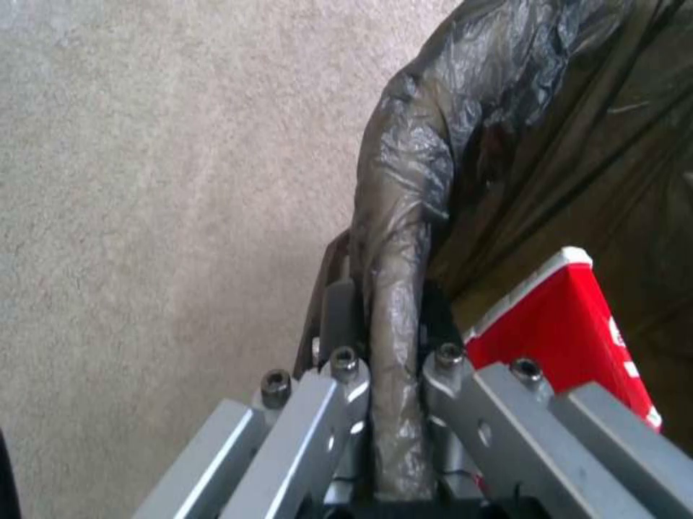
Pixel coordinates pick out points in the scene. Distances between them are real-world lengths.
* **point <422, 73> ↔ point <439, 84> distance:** 7 mm.
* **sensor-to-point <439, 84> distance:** 133 mm.
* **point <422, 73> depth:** 135 mm.
